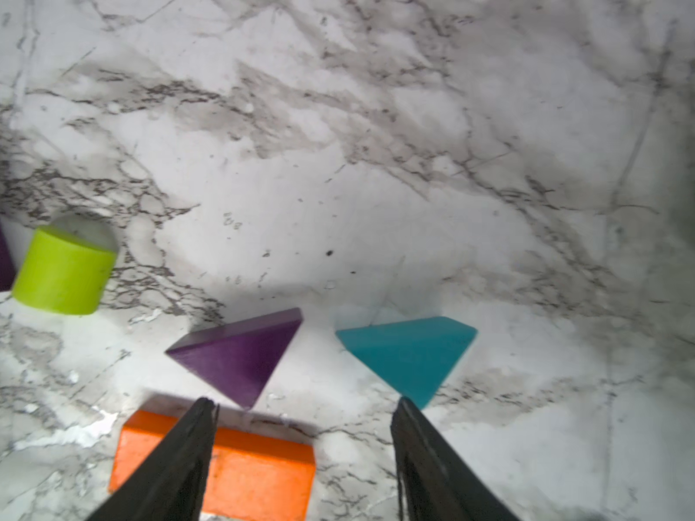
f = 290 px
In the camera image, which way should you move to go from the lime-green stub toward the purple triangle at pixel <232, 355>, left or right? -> Right.
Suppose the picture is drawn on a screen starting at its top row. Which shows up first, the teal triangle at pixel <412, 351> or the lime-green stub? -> The lime-green stub.
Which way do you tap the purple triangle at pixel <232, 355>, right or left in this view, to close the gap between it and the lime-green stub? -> Left.
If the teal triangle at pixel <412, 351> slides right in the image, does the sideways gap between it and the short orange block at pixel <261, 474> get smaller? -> No.
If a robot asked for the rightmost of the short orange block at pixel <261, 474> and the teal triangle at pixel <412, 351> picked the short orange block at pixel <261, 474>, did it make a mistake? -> Yes.
